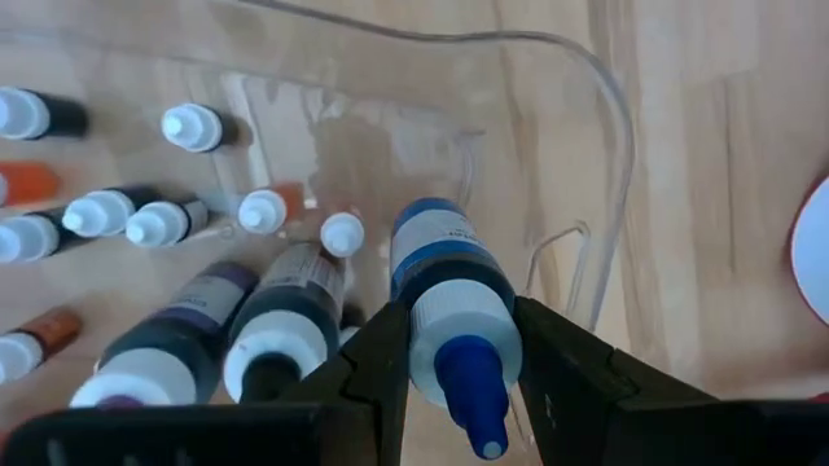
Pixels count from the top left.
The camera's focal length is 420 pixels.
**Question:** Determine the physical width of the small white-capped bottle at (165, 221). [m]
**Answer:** Somewhere near 0.018 meters.

